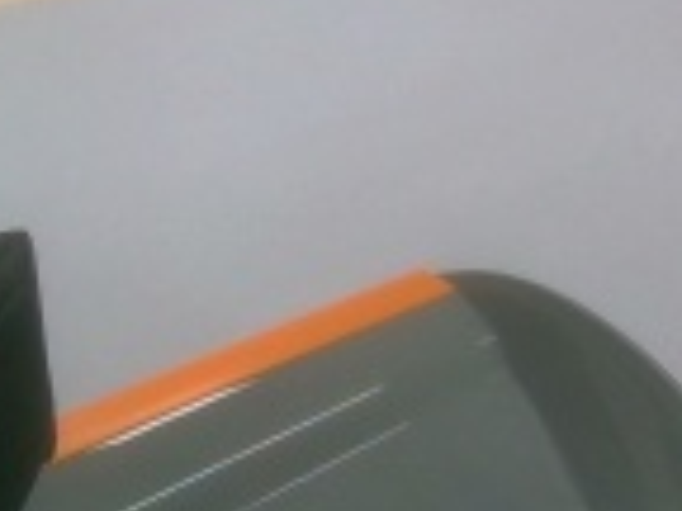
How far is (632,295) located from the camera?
0.264 m

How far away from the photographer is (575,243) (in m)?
0.280

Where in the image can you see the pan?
(513, 442)

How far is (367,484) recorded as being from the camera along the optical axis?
0.693 ft

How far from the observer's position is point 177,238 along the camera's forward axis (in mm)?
274

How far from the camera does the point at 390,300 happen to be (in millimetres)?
252

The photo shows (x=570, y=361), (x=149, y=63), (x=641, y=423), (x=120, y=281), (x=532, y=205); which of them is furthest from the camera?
(x=149, y=63)

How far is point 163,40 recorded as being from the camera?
358 mm

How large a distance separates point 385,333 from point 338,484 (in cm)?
4.4

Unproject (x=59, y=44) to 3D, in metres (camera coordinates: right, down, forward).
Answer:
(-0.096, -0.072, 0.352)

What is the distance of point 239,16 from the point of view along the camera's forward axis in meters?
0.375

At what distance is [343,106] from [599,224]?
0.305 ft

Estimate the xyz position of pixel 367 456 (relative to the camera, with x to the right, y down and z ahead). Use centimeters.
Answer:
(0.6, 4.2, 21.7)

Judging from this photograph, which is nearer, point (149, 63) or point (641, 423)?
point (641, 423)

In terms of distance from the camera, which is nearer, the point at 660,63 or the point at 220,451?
the point at 220,451

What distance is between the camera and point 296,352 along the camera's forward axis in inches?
9.33

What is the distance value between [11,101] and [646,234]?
0.644ft

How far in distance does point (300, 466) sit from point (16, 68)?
0.191 meters
